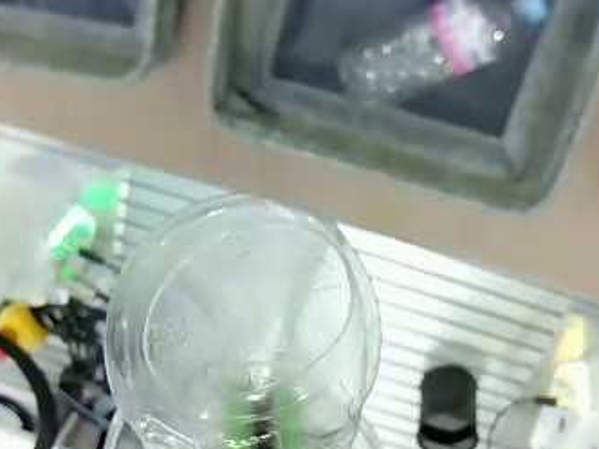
(1) I want to know how far the spot at <576, 372> is from the camera. Answer in inches. Roughly is fine. Number only.
Solution: 31
(2) How distant is the spot at <29, 54> from the spot at <150, 94>? Answer in inches. Roughly is fine. Number only.
Solution: 5
(3) What's the length of the vector from the spot at <343, 314> to the spot at <361, 197>? Answer in inches. Roughly is fine. Number only.
Solution: 20
(4) From where this photo was taken, how far away is the spot at <343, 314>? Answer in inches. Roughly is fine. Number only.
Solution: 4
(5) Which is the more distant of the spot at <504, 341> and the spot at <150, 94>?
Solution: spot at <504, 341>
(6) How far away from the viewer does the spot at <551, 329> sit? Answer in inches. Roughly is fine. Number only.
Solution: 32
(7) How far is the spot at <29, 54> from where the picture was taken? Answer in inches. Roughly is fine. Number only.
Solution: 21
(8) Distance between the spot at <576, 372> and the spot at <504, 341> please
Answer in inches. Roughly is fine. Number only.
Solution: 4
